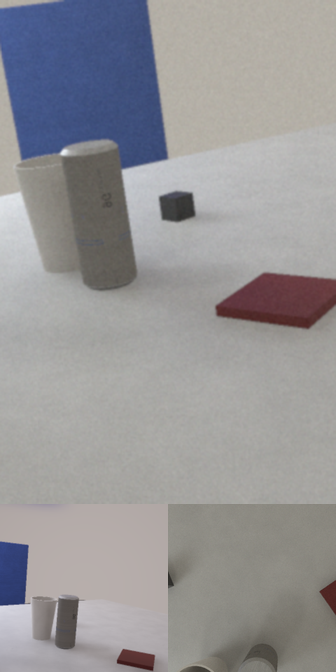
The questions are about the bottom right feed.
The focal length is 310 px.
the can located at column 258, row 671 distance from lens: 0.408 metres.
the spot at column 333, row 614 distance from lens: 0.532 metres.
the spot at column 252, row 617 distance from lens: 0.546 metres.
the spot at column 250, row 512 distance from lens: 0.552 metres.
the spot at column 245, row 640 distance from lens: 0.546 metres.
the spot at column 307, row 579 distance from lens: 0.538 metres.
